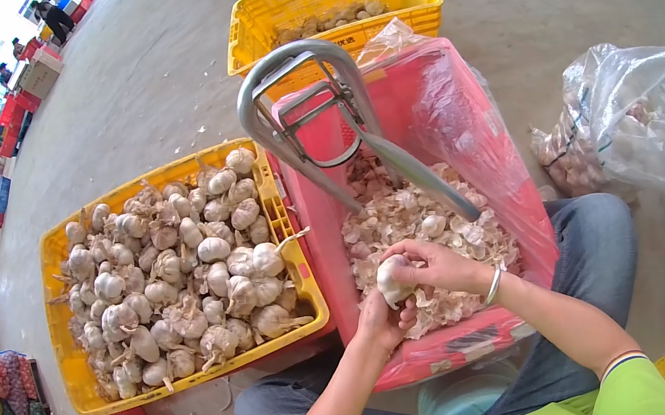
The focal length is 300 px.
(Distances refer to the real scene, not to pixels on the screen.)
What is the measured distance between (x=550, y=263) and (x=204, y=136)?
123.6 cm

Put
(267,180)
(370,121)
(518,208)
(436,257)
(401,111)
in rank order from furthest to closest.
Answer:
(401,111), (267,180), (518,208), (370,121), (436,257)

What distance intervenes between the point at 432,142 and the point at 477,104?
0.141 meters

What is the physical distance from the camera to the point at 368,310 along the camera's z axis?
36.8 cm

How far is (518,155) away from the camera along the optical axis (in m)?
0.460

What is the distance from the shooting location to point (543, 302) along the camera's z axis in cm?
27.3

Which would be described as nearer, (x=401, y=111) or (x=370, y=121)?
(x=370, y=121)

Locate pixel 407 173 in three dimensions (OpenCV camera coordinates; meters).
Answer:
(0.077, -0.036, 0.303)

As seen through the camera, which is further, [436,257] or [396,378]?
[396,378]

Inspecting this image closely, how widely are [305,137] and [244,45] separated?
1.431 feet

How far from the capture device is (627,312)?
0.241 meters

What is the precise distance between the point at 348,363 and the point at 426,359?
176 mm

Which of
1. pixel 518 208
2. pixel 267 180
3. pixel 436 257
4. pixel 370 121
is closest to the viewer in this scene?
pixel 436 257

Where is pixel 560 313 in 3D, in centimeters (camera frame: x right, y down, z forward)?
(26.1, 12.0, 26.0)

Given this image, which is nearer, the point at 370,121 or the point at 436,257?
the point at 436,257

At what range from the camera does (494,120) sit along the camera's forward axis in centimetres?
49.0

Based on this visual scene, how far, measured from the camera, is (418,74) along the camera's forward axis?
598 mm

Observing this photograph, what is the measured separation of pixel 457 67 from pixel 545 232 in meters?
0.371

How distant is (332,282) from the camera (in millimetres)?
527

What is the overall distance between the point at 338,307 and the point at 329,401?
0.191m

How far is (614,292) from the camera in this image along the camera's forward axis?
0.771ft

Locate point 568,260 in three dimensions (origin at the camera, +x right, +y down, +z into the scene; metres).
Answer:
(0.311, 0.065, 0.306)

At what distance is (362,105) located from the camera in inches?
14.28
